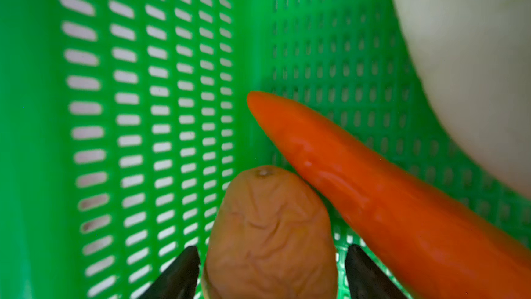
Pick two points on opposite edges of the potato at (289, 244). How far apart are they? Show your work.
Actual size: about 5.2 cm
Edges: (208, 244), (334, 244)
Size in pixels = 334 - 208 = 126 px
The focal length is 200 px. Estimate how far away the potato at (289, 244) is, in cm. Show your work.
Distance from the camera = focal length * actual size / size in pixels = 200 * 5.2 / 126 = 8.3 cm
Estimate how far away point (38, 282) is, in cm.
6.2
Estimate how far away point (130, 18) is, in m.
0.07
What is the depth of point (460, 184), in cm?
9.1
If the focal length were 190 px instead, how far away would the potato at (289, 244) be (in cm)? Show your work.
Distance from the camera = focal length * actual size / size in pixels = 190 * 5.2 / 126 = 7.8 cm
